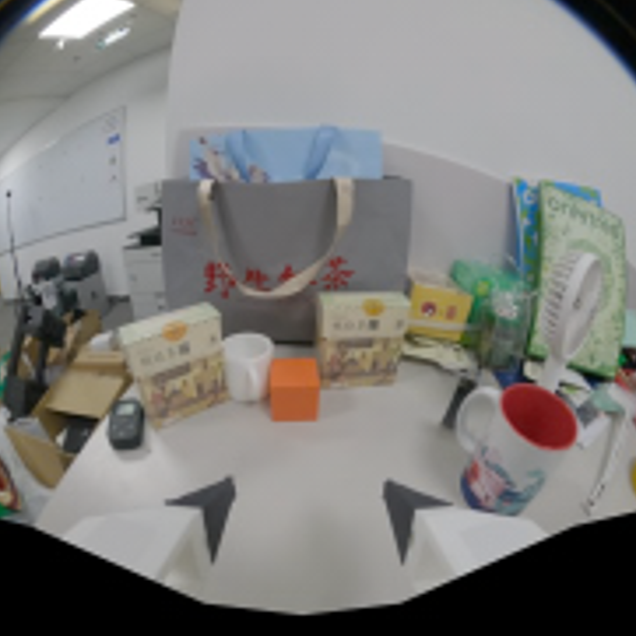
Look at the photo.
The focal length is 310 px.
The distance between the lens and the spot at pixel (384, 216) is thirty-five centimetres.
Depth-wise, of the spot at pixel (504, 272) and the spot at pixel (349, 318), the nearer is the spot at pixel (349, 318).
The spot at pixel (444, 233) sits forty-seven centimetres from the camera.
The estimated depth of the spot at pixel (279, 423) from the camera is thirty centimetres.
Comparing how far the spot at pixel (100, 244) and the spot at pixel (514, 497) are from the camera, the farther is the spot at pixel (100, 244).
